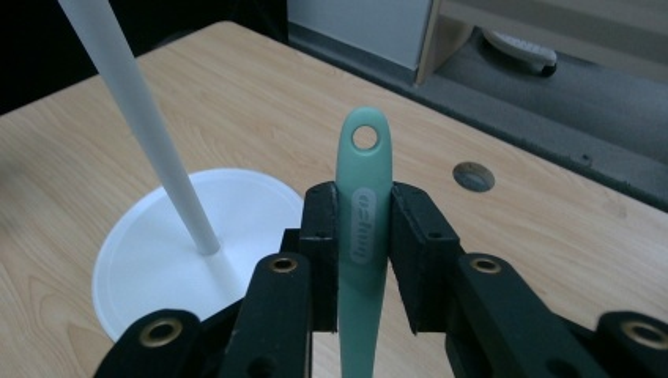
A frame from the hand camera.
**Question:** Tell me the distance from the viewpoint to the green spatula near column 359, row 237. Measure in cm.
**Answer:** Approximately 10.6 cm.

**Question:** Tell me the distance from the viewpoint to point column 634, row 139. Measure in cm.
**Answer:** Approximately 138.3 cm.

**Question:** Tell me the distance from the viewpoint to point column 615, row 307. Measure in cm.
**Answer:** Approximately 31.0 cm.

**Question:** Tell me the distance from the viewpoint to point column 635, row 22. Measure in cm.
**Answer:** Approximately 102.0 cm.

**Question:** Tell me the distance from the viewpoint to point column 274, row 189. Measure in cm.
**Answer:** Approximately 37.7 cm.

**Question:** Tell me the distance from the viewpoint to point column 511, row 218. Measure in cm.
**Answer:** Approximately 37.3 cm.

